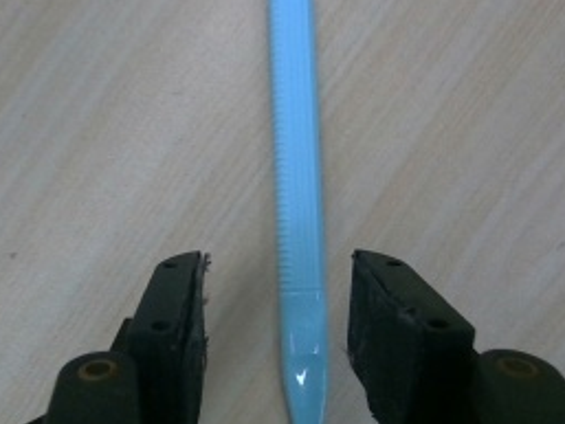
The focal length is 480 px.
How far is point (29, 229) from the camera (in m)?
0.137
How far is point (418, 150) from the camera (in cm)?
13.6
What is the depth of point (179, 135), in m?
0.137
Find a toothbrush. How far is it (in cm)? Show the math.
Pixel: (300, 207)
Opposite edges: (280, 255), (322, 253)
Span in the image = √((322 - 280)² + (255 - 253)²) = 42 px
Real span ≈ 1.2 cm
Depth = focal length · real span / span in the image = 480 · 1.2 / 42 = 13.7 cm
